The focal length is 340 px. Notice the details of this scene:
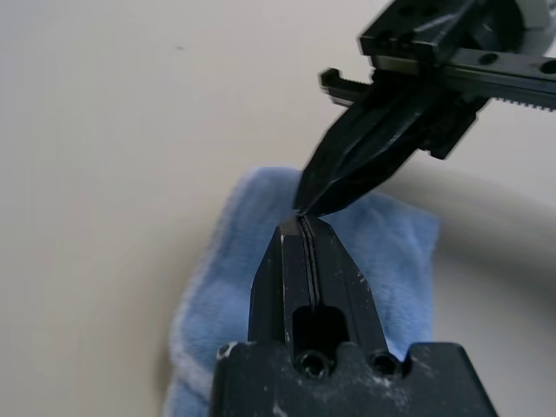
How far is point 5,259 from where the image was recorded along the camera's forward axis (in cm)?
21.0

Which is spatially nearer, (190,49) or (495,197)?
(495,197)

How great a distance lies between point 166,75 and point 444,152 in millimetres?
281

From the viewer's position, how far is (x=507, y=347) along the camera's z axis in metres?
0.183

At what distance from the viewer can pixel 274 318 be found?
0.075 metres

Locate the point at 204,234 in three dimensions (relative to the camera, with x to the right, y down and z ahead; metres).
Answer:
(-0.048, 0.015, 0.223)

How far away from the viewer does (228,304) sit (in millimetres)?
183

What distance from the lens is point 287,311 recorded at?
0.074 meters

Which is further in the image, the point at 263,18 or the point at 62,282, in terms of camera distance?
the point at 263,18

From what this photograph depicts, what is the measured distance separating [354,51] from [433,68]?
0.254 metres

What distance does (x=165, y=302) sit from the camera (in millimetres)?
194

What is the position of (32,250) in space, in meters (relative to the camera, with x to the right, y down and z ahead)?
(-0.154, 0.025, 0.214)

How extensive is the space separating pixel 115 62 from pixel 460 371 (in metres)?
0.404

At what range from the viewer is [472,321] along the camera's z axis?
0.191 metres

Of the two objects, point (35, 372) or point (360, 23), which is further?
point (360, 23)

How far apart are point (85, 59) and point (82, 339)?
1.014ft

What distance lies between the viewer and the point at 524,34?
0.153 metres

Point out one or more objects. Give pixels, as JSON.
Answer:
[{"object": "towel", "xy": [395, 252]}]
